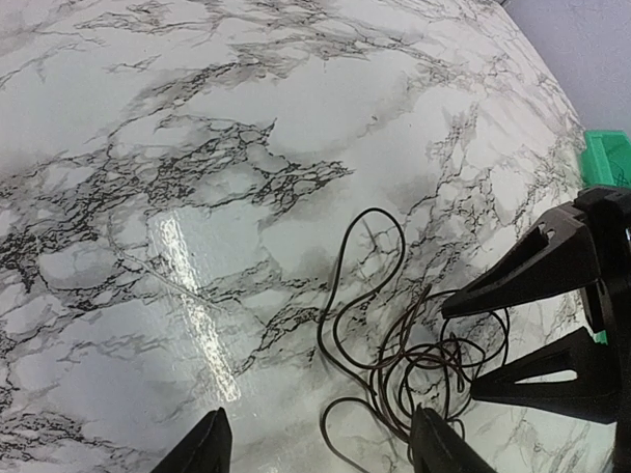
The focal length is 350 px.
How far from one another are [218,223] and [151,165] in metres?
0.049

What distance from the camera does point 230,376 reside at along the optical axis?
0.492 feet

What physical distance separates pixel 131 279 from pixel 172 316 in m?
0.026

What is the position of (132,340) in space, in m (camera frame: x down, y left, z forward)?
(0.046, 0.082, 0.138)

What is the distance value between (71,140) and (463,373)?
0.271 m

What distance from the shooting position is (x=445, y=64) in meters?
0.319

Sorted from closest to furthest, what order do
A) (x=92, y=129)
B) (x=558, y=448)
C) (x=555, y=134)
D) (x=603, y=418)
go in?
(x=603, y=418), (x=92, y=129), (x=558, y=448), (x=555, y=134)

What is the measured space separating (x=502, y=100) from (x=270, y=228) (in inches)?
13.05

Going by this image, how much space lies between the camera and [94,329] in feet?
0.435

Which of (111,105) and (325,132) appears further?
(325,132)

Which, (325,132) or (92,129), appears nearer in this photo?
(92,129)

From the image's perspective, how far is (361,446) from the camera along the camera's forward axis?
161mm

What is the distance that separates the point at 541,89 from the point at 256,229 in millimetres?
507

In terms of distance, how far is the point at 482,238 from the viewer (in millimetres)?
247

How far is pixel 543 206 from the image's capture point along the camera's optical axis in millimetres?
307

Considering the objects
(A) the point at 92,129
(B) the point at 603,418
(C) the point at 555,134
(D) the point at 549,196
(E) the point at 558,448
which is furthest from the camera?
(C) the point at 555,134

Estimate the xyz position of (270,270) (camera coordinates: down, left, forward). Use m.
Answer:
(0.017, 0.023, 0.175)

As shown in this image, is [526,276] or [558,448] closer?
[526,276]

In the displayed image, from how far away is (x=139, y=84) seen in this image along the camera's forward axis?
0.589 feet

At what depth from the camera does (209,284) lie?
16.1 cm

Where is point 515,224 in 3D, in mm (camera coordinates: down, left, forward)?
(-11, -175, 273)

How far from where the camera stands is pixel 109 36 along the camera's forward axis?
0.594 feet
